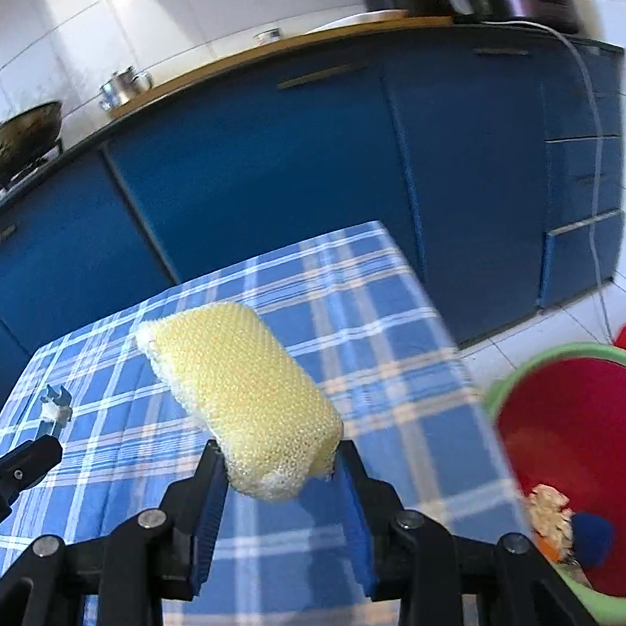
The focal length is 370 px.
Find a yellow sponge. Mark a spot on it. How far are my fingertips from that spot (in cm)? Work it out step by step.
Where the fingertips would meet: at (281, 458), depth: about 12.9 cm
Yellow sponge: at (278, 433), depth: about 11.6 cm
Forward = object depth - fingertip depth = 11.6 - 12.9 = -1.3 cm
Right of the fingertips: about -0.1 cm
Down from the fingertips: about -1.2 cm
Distance = sqrt(forward^2 + right^2 + down^2) = sqrt((-1.3)^2 + (-0.1)^2 + (-1.2)^2) = 1.8 cm
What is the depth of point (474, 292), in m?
0.771
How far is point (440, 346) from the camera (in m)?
0.239
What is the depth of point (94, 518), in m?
0.235
